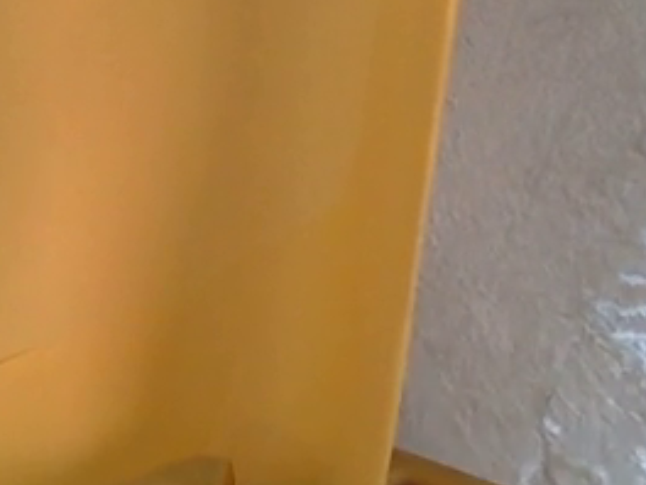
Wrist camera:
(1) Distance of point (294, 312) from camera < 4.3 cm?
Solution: No.
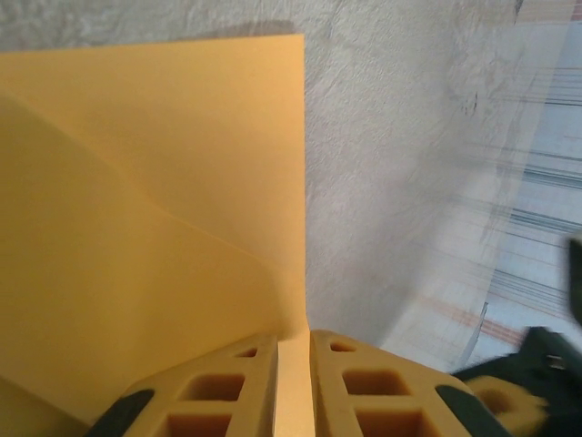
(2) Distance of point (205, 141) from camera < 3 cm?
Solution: No.
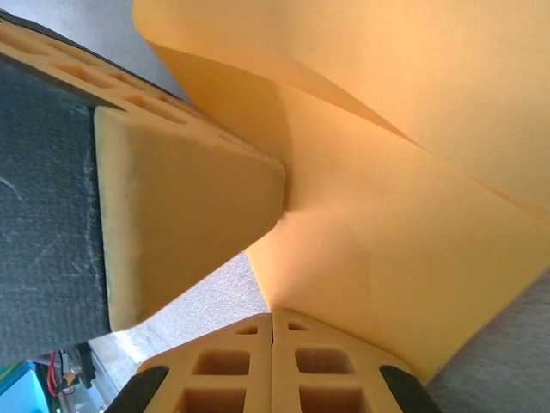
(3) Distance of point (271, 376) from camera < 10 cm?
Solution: Yes.
